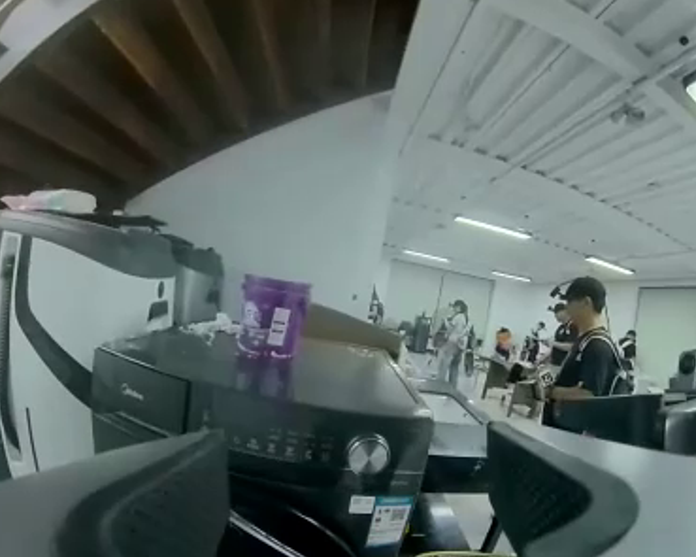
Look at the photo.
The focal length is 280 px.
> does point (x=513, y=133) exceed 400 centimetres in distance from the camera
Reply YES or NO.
NO
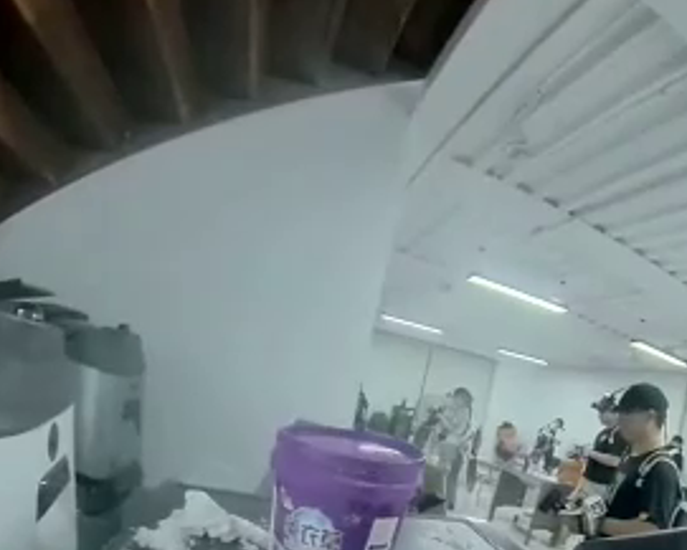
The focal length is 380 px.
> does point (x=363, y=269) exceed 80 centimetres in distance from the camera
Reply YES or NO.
YES
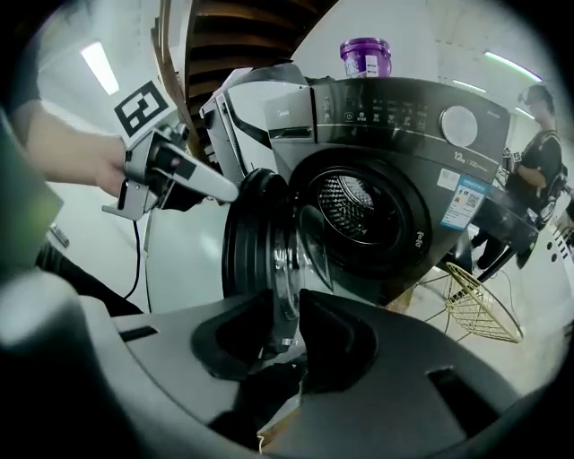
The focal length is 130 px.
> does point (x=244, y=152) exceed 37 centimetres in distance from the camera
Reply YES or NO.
YES
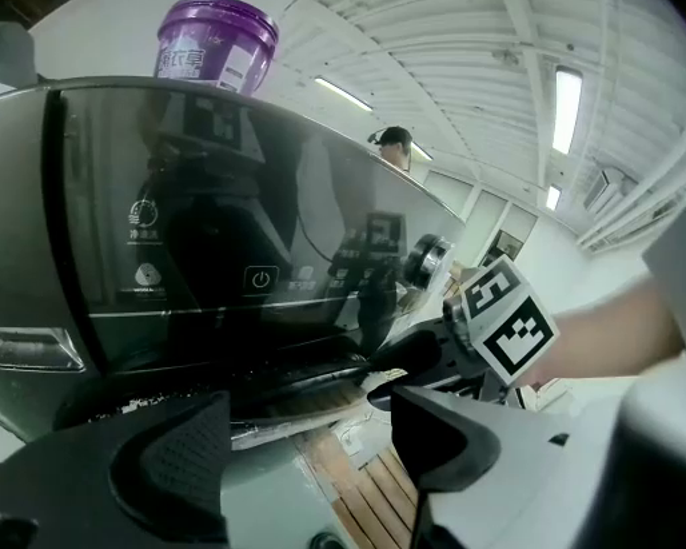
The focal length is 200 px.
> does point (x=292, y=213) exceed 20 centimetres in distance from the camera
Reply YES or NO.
NO
